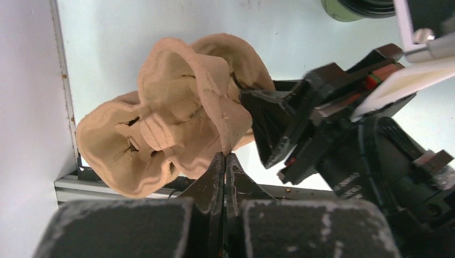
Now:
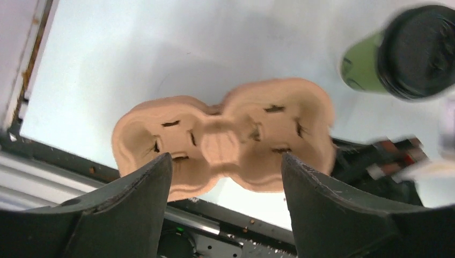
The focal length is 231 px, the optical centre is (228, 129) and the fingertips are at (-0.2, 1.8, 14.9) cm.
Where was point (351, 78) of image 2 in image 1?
[334, 13]
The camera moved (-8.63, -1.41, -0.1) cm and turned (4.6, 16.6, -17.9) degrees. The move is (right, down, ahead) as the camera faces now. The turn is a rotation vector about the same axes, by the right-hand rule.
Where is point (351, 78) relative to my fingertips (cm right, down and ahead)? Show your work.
Same point in image 1: (334, 13)
Lens distortion: small
Without the rotation = (334, 13) rotated by (-4.6, -16.6, 17.9) degrees = (283, 68)
Parallax in x = 283 - 351 = -68 px
Pixels from centre = 283 - 228 = 55 px
Depth = (focal length × move right - pixels from centre × move ahead) / parallax = (231 × (-8.63) - 55 × (-0.1)) / (-68) = (-1993.53 - (-5.5)) / (-68) = -1988.03 / (-68) = 29.2 cm
Right of the camera = (x - centre x) × depth / focal length = (351 - 228) × 29.2 / 231 = 15.5 cm
Down from the camera = (y - centre y) × depth / focal length = (78 - 129) × 29.2 / 231 = -6.4 cm
Offset = (right, down, depth) - fingertips = (15.5, -6.4, 29.2) - (-0.2, 1.8, 14.9) = (15.7, -8.2, 14.3) cm
Would the fingertips close on that exact spot? no
